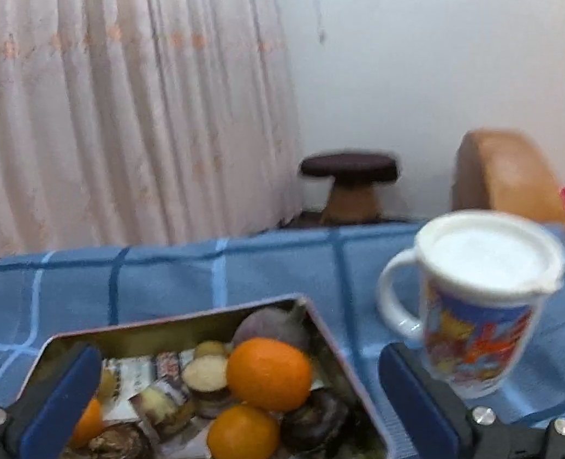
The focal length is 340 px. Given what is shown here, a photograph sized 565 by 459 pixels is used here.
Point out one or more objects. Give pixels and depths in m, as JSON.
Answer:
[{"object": "white lidded mug", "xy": [480, 309], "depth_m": 0.148}]

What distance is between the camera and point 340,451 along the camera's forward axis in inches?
6.10

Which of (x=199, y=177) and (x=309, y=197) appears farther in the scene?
(x=309, y=197)

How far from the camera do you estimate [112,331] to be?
0.211 m

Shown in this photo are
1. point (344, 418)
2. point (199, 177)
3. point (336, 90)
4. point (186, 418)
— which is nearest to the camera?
point (344, 418)

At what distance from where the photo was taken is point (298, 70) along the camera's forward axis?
235.3cm

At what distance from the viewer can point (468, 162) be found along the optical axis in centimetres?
128.8

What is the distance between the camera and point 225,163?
6.162ft

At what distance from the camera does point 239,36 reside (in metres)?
1.864

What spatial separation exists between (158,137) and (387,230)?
1.331 metres

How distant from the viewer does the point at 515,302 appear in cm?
13.7

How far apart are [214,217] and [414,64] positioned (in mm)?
1676

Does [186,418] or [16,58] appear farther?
[16,58]

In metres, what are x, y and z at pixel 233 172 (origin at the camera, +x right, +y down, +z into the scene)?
(-0.284, -0.339, 1.960)

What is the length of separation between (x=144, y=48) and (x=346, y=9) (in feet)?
4.983

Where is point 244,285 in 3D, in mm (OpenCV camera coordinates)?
(-31, 47, 274)

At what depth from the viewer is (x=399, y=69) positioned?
202.3 cm

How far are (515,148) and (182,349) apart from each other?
4.133ft
